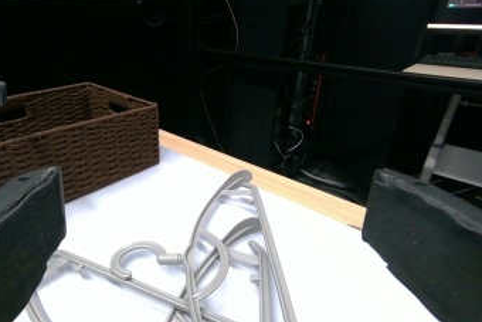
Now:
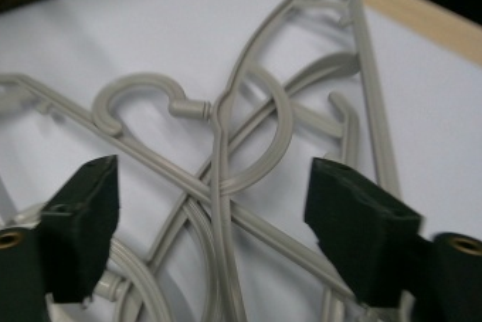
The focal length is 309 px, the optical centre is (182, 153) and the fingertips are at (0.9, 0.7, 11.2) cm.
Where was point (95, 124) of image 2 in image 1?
[113, 273]
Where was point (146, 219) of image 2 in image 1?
out of view
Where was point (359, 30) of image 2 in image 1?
[260, 204]
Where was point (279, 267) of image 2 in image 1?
out of view
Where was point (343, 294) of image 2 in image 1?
out of view
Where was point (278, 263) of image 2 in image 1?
out of view
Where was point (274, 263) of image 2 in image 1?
out of view
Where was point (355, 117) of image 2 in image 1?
[264, 252]
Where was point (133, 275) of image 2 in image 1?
out of view
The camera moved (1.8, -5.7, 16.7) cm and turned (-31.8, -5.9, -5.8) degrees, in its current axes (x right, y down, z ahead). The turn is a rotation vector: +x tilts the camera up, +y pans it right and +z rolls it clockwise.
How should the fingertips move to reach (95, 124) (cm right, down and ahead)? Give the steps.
Same point in image 1: (113, 273)
Lens distortion: small
Without the rotation = (113, 273) rotated by (31.8, 5.9, 5.8) degrees = (146, 89)
Shift in x = 146 - 95 = 51 px
Pixels from centre = 146 - 182 = -36 px
Depth = (focal length × move right - pixels from centre × move ahead) / shift = (309 × 1.8 - (-36) × 16.7) / 51 = (556.2 - (-601.2)) / 51 = 1157.4 / 51 = 22.7 cm
Right of the camera = (x - centre x) × depth / focal length = (95 - 182) × 22.7 / 309 = -6.4 cm
Down from the camera = (y - centre y) × depth / focal length = (124 - 153) × 22.7 / 309 = -2.1 cm
From the fingertips = (right, down, depth) - fingertips = (-6.4, -2.1, 22.7) - (0.9, 0.7, 11.2) = (-7.3, -2.8, 11.5) cm
Would the fingertips close on that exact spot? no
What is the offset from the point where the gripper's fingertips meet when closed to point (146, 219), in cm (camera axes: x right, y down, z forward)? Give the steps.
Same point in image 1: out of view, so can't triangulate
Estimated depth ≈ 19.0 cm
Right of the camera = (x - centre x) × depth / focal length = (146 - 182) × 19.0 / 309 = -2.2 cm
Down from the camera = (y - centre y) × depth / focal length = (219 - 153) × 19.0 / 309 = 4.1 cm
From the fingertips = (right, down, depth) - fingertips = (-2.2, 4.1, 19.0) - (0.9, 0.7, 11.2) = (-3.1, 3.4, 7.8) cm
Would the fingertips close on that exact spot? no
